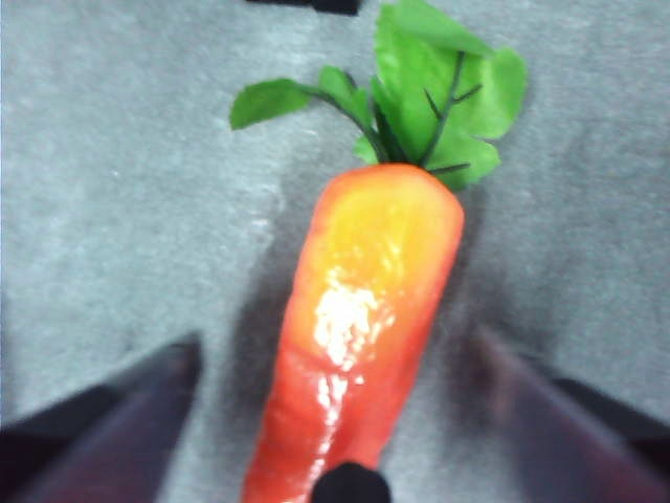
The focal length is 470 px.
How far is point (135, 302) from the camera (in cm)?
15.4
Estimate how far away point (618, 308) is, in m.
0.134
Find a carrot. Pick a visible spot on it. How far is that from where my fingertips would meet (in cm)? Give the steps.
Where the fingertips would meet: pixel (343, 341), depth ~ 13.4 cm
Carrot: pixel (382, 240), depth ~ 10.7 cm
Forward = object depth - fingertip depth = 10.7 - 13.4 = -2.7 cm
Right of the fingertips ~ 0.9 cm
Down from the fingertips ~ -2.8 cm
Distance = sqrt(forward**2 + right**2 + down**2) = sqrt((-2.7)**2 + 0.9**2 + (-2.8)**2) = 4.0 cm
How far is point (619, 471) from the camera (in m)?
0.079
